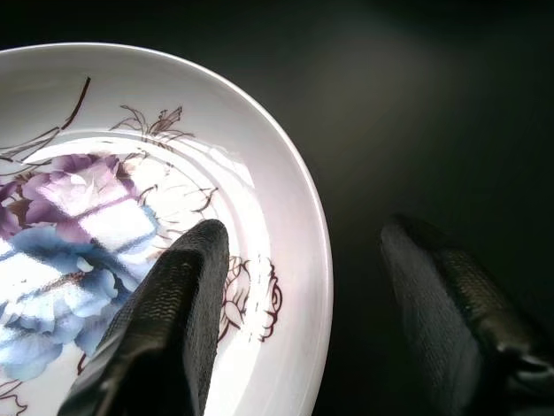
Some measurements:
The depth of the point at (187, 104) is 16 cm.
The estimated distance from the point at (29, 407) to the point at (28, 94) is 13 cm.
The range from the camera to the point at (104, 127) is 17 cm.
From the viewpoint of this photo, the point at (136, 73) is 16 cm away.
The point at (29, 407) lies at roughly 12 cm from the camera.
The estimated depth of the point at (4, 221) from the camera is 14 cm.
